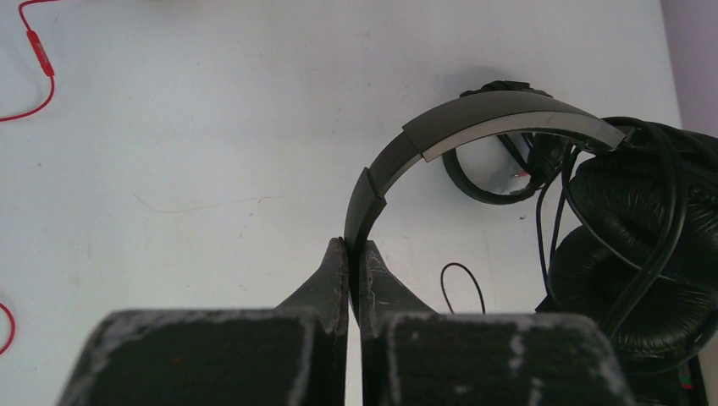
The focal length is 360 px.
* **the surface at (392, 151) camera range:** 4.8 inches
* **the surface at (655, 346) vs the surface at (510, 277) closest:** The surface at (655, 346)
* **depth of the surface at (470, 252):** 20.1 inches
* **farther from camera (the surface at (700, 35) vs the surface at (496, 147)):** The surface at (700, 35)
